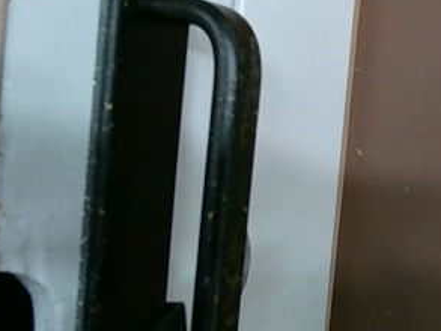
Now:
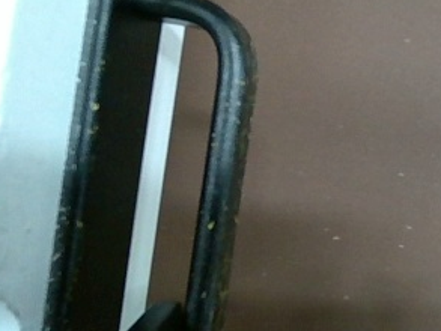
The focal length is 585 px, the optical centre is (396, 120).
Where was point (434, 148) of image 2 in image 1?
out of view
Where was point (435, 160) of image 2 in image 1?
out of view
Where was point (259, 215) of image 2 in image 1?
out of view
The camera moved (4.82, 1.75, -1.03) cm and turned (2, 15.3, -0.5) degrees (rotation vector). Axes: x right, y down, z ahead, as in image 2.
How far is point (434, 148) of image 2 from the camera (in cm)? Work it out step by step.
Same point in image 1: out of view, so can't triangulate
Depth ≈ 28.9 cm
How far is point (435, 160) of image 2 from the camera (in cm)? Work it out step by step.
Same point in image 1: out of view, so can't triangulate
Depth ≈ 28.9 cm
